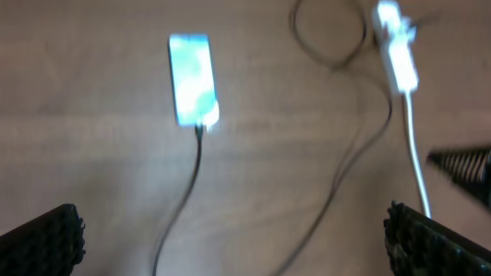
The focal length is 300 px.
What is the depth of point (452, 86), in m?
0.732
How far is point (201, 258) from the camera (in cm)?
48.8
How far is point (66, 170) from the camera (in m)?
0.457
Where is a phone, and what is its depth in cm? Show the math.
Pixel: (193, 81)
Opposite edges: (187, 34), (199, 125)
Apparent size = sqrt((199 - 187)^2 + (125 - 34)^2) = 92 px
Actual size ≈ 16.8 cm
Depth = focal length * actual size / apparent size = 300 * 16.8 / 92 = 54.8 cm
